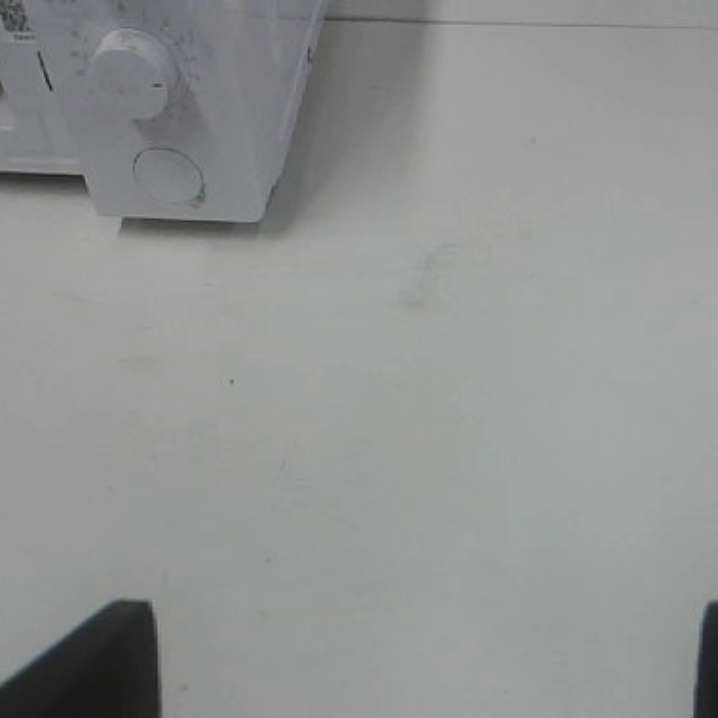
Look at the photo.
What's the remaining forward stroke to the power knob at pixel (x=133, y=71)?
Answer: 36.0cm
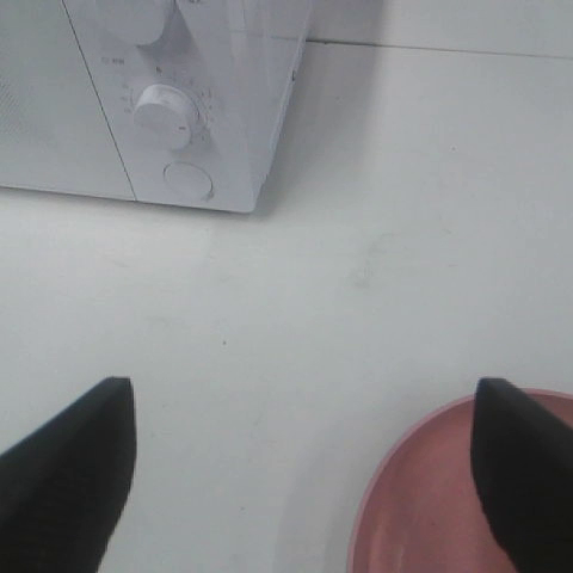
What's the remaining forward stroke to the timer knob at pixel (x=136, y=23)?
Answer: 23.6cm
